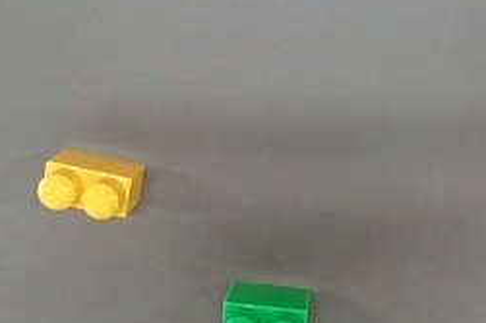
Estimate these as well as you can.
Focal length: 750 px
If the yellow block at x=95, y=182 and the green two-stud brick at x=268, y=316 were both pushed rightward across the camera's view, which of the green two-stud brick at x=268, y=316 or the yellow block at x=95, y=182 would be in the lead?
the green two-stud brick
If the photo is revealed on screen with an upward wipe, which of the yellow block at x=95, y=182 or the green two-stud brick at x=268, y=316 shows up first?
the green two-stud brick
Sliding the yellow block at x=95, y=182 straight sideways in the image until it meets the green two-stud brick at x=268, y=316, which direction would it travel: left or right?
right
